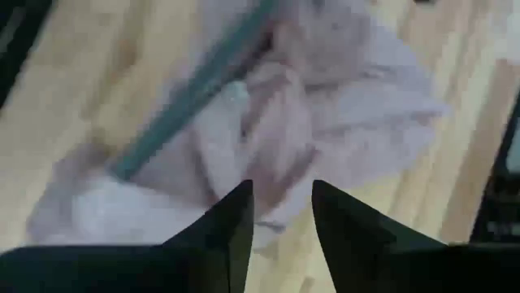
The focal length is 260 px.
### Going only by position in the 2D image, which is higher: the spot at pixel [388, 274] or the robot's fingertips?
the robot's fingertips

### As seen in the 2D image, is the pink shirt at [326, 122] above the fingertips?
yes

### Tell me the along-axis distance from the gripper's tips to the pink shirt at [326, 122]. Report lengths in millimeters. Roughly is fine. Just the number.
292

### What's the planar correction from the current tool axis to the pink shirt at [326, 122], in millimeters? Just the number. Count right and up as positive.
(86, -43)

